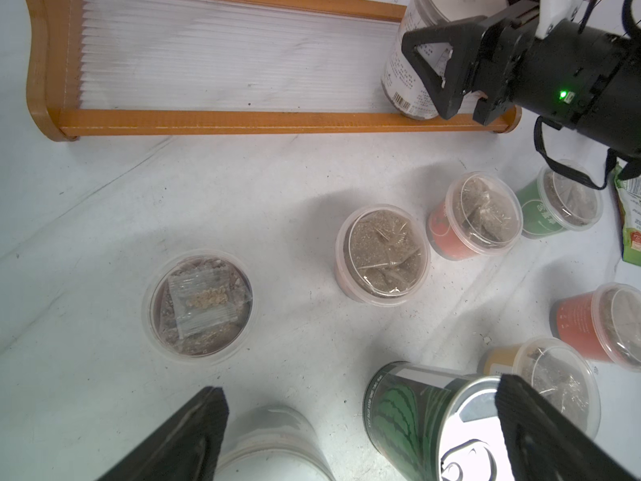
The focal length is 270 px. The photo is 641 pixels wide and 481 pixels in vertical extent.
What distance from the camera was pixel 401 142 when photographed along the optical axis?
31.9 cm

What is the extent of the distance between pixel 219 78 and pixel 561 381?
0.42 m

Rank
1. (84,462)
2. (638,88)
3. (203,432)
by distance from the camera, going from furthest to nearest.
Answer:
(84,462), (638,88), (203,432)

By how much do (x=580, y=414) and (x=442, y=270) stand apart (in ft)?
0.49

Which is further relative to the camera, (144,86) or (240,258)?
(144,86)

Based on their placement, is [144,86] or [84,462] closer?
[84,462]

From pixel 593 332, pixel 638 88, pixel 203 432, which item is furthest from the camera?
pixel 593 332

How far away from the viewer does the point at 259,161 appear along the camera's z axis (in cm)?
27.6

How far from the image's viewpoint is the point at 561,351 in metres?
0.22

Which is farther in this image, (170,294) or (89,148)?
(89,148)

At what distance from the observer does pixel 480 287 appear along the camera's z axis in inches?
11.29

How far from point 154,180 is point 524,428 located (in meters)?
0.29

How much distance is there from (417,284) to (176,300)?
168 mm

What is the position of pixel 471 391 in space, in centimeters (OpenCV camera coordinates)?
(8.5, 7.9, 14.5)

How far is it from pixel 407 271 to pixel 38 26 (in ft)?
1.10

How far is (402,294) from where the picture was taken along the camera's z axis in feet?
0.66

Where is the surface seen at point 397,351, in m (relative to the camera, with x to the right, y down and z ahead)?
(0.073, 0.098, 0.249)

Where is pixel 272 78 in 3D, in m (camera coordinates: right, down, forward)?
(-0.052, -0.169, 0.307)

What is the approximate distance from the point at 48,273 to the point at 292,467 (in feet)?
0.72

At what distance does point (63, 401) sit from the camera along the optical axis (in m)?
0.20

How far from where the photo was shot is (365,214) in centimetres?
21.5

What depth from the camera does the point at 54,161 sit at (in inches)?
9.49

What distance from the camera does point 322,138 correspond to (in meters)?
0.30
